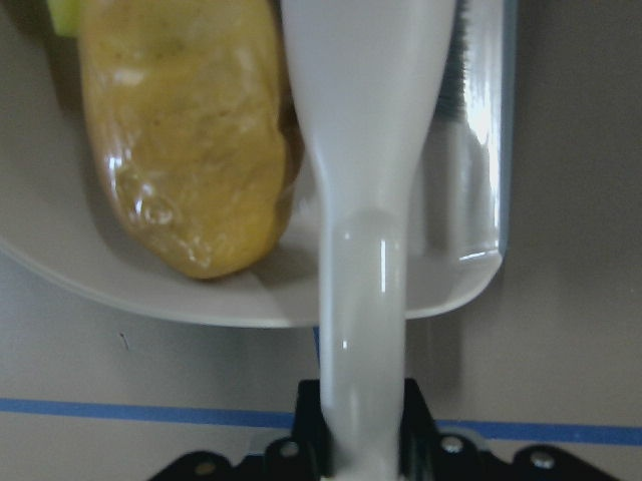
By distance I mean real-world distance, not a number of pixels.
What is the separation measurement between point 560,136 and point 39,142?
0.186 meters

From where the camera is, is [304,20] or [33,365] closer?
[304,20]

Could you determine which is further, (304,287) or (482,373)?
(482,373)

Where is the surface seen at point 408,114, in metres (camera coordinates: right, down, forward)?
(0.021, -0.031, 0.118)

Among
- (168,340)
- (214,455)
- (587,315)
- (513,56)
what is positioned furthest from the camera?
(168,340)

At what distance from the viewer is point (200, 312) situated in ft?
0.507

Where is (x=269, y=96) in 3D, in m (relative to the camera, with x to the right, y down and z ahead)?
(-0.016, -0.039, 0.128)

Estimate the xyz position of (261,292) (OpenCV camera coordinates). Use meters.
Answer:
(-0.022, 0.019, 0.159)

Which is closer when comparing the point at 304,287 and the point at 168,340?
the point at 304,287

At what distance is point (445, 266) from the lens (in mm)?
179

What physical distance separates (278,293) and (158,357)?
10.3 cm

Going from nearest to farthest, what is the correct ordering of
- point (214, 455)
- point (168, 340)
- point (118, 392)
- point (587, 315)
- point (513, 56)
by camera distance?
point (214, 455) < point (513, 56) < point (587, 315) < point (168, 340) < point (118, 392)

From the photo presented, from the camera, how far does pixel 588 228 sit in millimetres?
163

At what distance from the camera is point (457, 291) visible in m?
0.177

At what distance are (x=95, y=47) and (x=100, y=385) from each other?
0.185m

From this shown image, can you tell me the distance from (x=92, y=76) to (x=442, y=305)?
138 millimetres

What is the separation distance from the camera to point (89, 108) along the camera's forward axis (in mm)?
133

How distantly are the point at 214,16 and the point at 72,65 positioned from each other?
83mm

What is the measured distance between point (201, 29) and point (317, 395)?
0.112 meters

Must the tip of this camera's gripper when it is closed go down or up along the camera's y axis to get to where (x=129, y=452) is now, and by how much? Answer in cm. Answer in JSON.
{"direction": "down", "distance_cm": 6.2}

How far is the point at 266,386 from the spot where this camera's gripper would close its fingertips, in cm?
7.4

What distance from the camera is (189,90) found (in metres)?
0.124

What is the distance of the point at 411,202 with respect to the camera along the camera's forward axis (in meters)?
0.175

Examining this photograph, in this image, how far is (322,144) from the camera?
120 millimetres

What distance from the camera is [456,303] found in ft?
0.580

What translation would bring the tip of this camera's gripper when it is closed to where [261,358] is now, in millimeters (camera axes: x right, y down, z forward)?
(-41, -4, 56)

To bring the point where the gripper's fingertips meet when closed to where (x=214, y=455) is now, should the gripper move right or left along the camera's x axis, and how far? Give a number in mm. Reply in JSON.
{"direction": "left", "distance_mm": 37}
